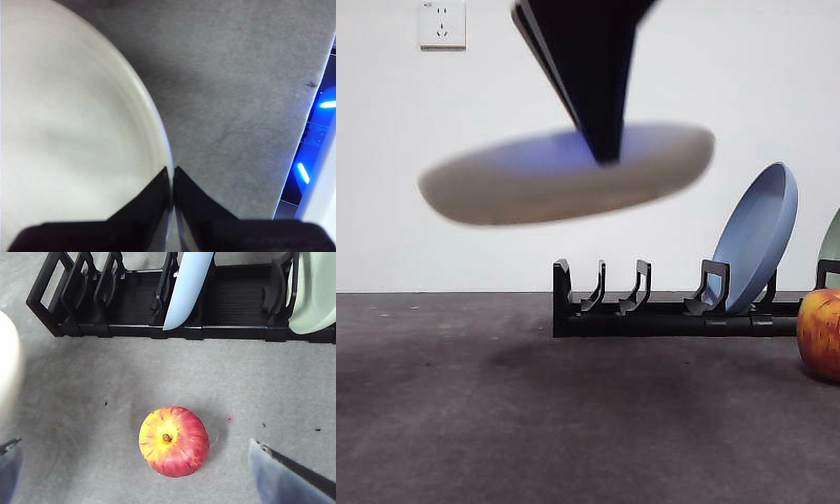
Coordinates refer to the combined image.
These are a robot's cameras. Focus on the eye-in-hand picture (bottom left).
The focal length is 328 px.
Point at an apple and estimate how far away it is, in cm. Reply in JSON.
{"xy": [174, 441], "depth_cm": 32.3}
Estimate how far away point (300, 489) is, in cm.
10.1
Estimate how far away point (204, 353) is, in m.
0.429
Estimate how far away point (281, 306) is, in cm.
39.9
